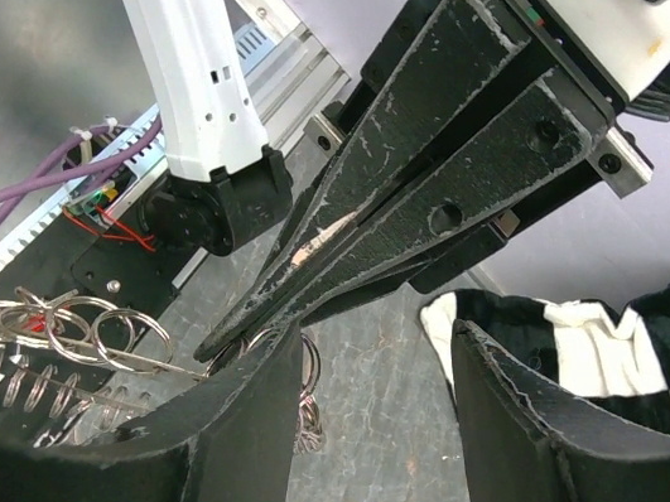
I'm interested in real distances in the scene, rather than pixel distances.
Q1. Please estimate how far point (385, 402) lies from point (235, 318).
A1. 49.9 centimeters

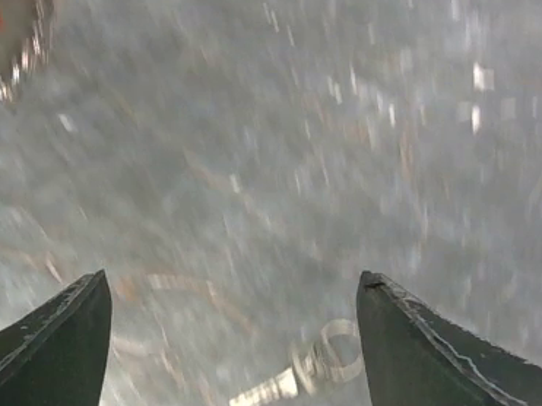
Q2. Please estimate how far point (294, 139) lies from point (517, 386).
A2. 25.8 centimeters

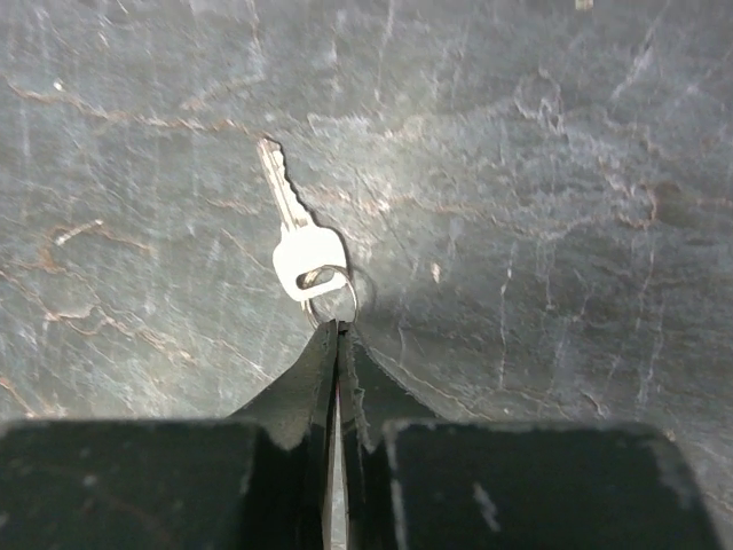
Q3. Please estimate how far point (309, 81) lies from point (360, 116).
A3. 2.0 centimeters

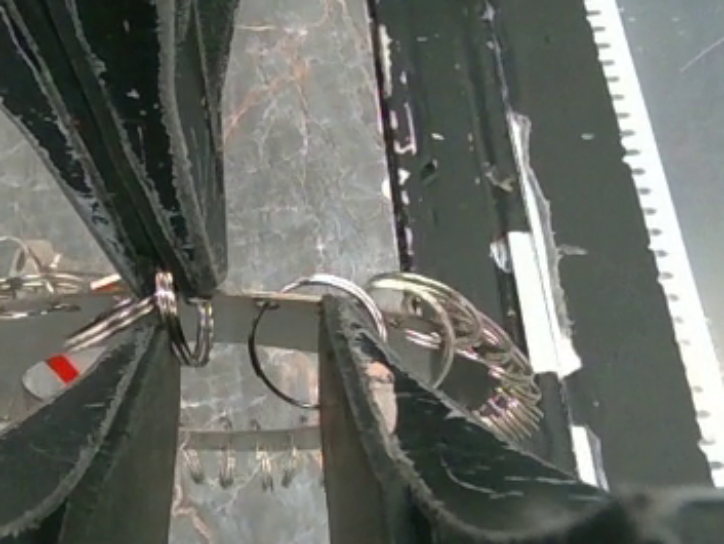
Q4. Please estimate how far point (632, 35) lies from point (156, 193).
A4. 42.0 centimeters

